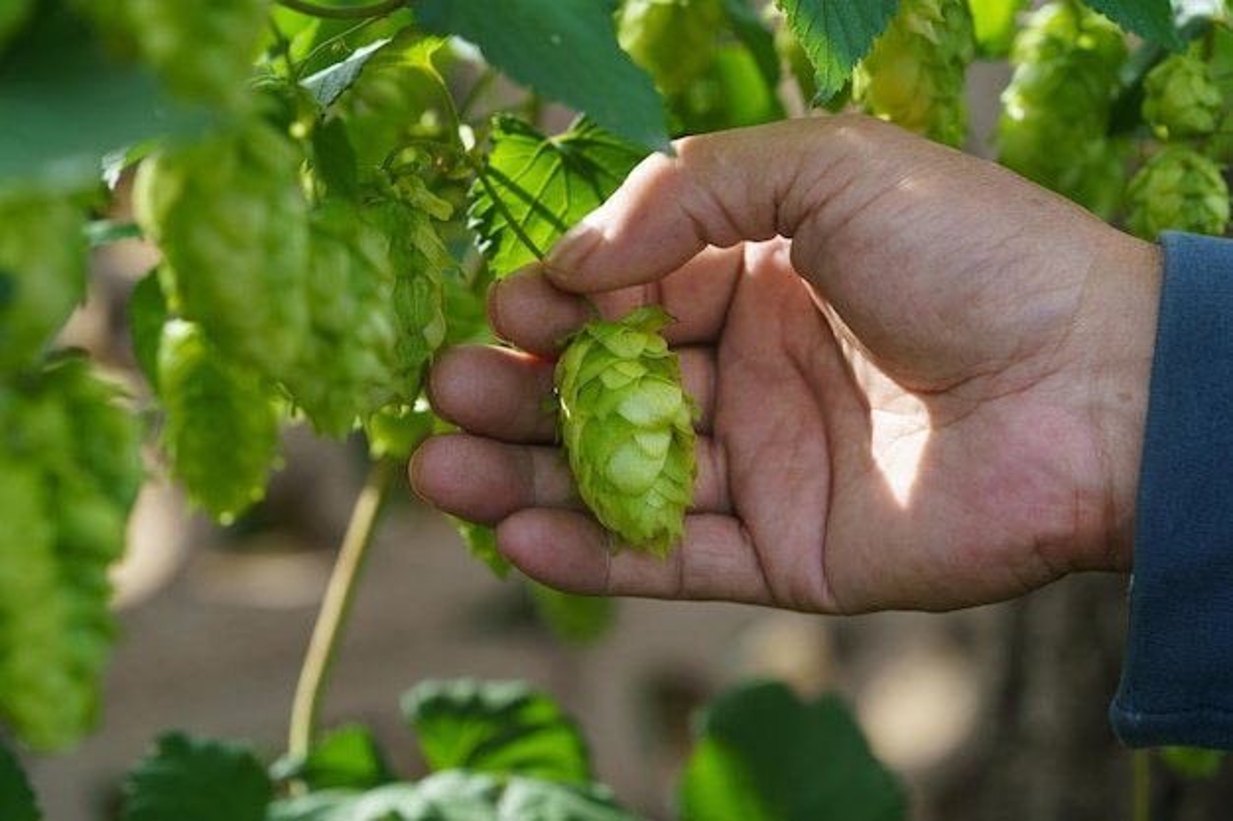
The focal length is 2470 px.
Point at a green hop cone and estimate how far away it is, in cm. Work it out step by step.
Pixel: (629, 428)
Edge pixels: (611, 321), (656, 558)
Apparent size = sqrt((656 - 611)^2 + (558 - 321)^2) = 241 px
True size: about 4.8 cm
Distance from the camera = focal length * true size / apparent size = 2470 * 4.8 / 241 = 49.2 cm
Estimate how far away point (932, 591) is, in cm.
58.2
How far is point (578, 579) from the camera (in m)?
0.568
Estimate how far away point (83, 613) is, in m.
0.369
